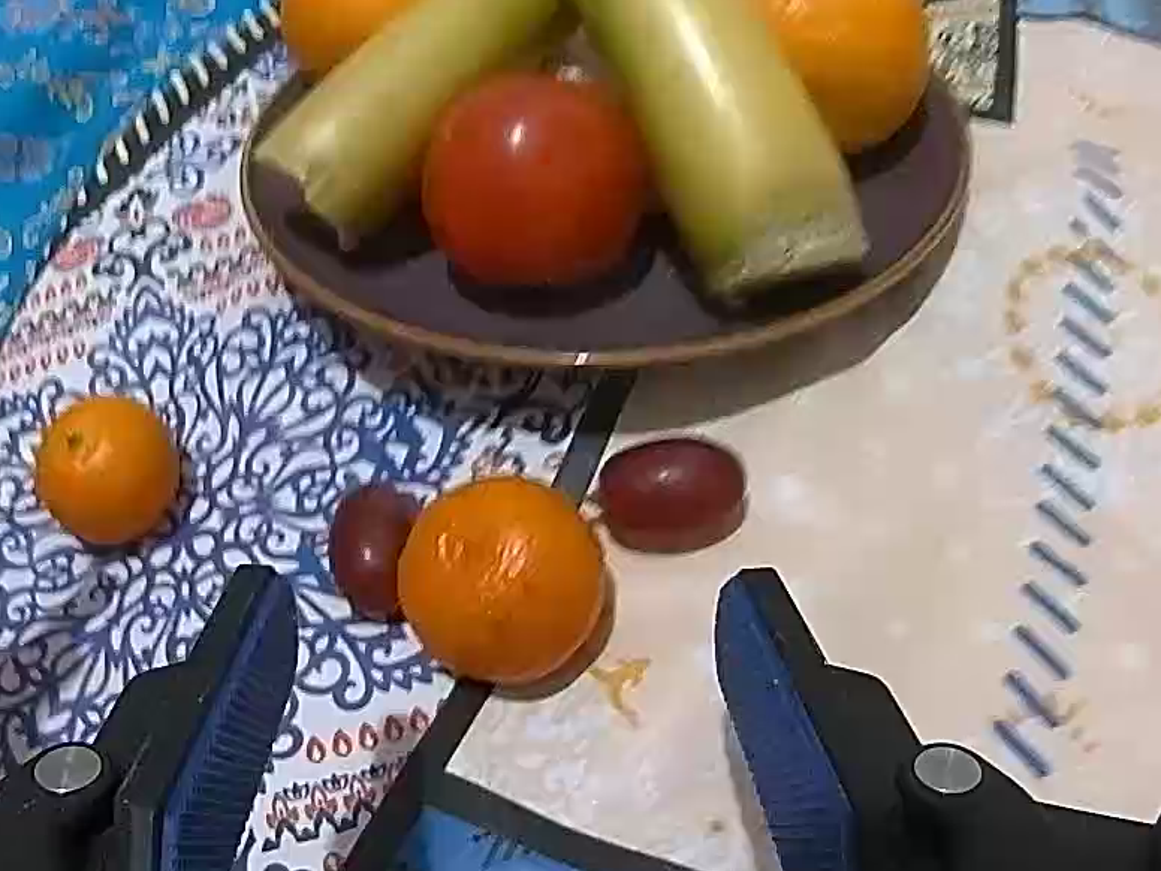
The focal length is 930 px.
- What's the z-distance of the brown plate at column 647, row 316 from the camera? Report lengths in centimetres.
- Approx. 19.4 centimetres
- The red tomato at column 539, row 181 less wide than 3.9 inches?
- Yes
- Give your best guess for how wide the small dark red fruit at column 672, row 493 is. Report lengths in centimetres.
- Approx. 2.8 centimetres
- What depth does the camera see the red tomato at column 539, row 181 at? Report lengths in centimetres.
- Approx. 18.1 centimetres
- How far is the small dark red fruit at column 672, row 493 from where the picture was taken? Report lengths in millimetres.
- Approx. 167 millimetres
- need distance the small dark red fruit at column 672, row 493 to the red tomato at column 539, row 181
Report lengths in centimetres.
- Approx. 6.6 centimetres
